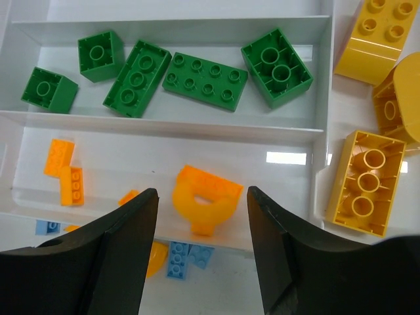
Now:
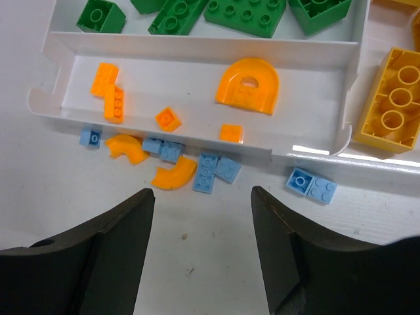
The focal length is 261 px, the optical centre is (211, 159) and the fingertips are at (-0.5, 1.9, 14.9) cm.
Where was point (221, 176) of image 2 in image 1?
[194, 262]
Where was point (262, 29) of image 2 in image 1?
[224, 103]
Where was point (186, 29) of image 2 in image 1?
[144, 102]
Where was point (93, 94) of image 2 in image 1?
[47, 174]
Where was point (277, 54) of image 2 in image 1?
[243, 134]
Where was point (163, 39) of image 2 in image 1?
[119, 120]
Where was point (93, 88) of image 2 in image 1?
[47, 169]
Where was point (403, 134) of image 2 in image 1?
[373, 220]
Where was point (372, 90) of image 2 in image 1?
[340, 167]
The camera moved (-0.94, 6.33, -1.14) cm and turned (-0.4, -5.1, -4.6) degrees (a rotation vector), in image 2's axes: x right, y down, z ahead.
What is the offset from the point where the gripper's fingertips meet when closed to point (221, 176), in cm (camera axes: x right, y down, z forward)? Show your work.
Match in image 1: (194, 262)
Lens distortion: small
Without the rotation = (194, 262) rotated by (0.4, 5.1, 4.6) degrees = (209, 259)
Disparity in y = 259 - 176 = 83 px
Pixels from centre = 259 - 159 = 100 px
Depth = (focal length * move down - pixels from centre * move ahead) / disparity = (261 * 6.33 - 100 * (-1.14)) / 83 = (1652.13 - (-114)) / 83 = 1766.13 / 83 = 21.3 cm
Right of the camera = (x - centre x) * depth / focal length = (221 - 211) * 21.3 / 261 = 0.8 cm
Down from the camera = (y - centre y) * depth / focal length = (176 - 159) * 21.3 / 261 = 1.4 cm
Offset = (right, down, depth) - fingertips = (0.8, 1.4, 21.3) - (-0.5, 1.9, 14.9) = (1.3, -0.5, 6.4) cm
Between the fingers? no
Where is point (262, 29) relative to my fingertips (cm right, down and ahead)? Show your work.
Match in image 1: (224, 103)
Lens distortion: small
Without the rotation = (224, 103) rotated by (0.4, 5.1, 4.6) degrees = (252, 103)
Disparity in y = 103 - 29 = 74 px
Pixels from centre = 103 - 159 = -56 px
Depth = (focal length * move down - pixels from centre * move ahead) / disparity = (261 * 6.33 - (-56) * (-1.14)) / 74 = (1652.13 - 63.84) / 74 = 1588.29 / 74 = 21.5 cm
Right of the camera = (x - centre x) * depth / focal length = (262 - 211) * 21.5 / 261 = 4.2 cm
Down from the camera = (y - centre y) * depth / focal length = (29 - 159) * 21.5 / 261 = -10.7 cm
Offset = (right, down, depth) - fingertips = (4.2, -10.7, 21.5) - (-0.5, 1.9, 14.9) = (4.7, -12.6, 6.6) cm
Between the fingers? no
